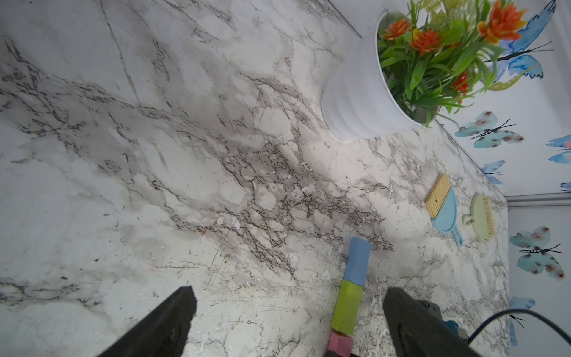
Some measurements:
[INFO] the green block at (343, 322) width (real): 3cm.
